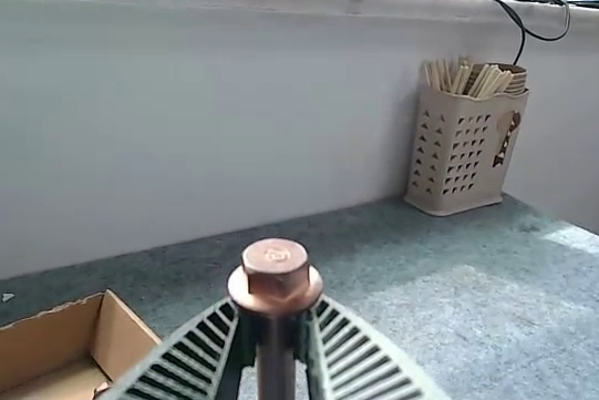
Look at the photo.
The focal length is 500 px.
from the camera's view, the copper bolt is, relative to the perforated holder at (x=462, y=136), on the left.
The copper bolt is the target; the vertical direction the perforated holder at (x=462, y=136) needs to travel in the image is down.
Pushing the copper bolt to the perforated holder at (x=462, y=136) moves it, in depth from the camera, farther
